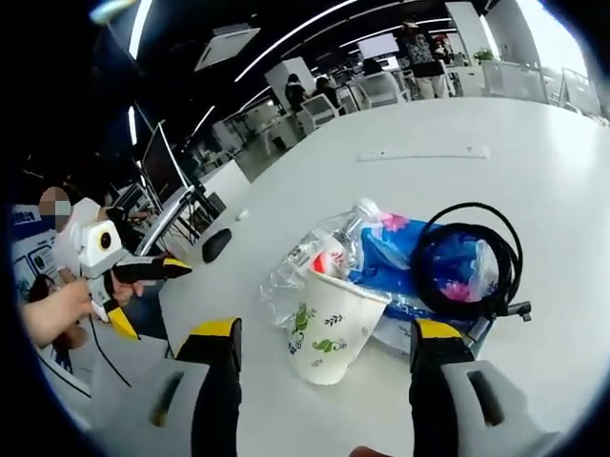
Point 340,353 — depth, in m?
Approximately 0.122 m.
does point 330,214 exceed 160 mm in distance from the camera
Yes.
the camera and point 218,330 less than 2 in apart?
No.
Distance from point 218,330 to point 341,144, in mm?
Approximately 612 mm.
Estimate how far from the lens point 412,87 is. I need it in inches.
Approximately 80.1 in.
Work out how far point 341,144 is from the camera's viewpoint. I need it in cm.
Approximately 58.6 cm.
